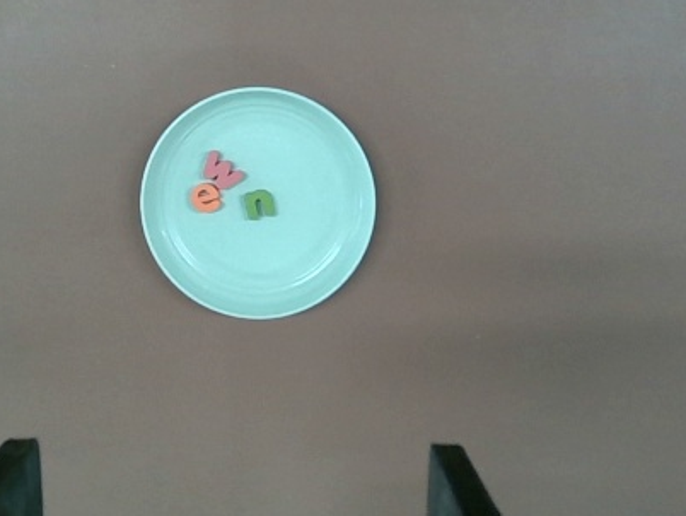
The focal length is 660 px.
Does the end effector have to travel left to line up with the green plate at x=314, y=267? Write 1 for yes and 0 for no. 0
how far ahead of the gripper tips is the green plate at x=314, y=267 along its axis 420 mm.
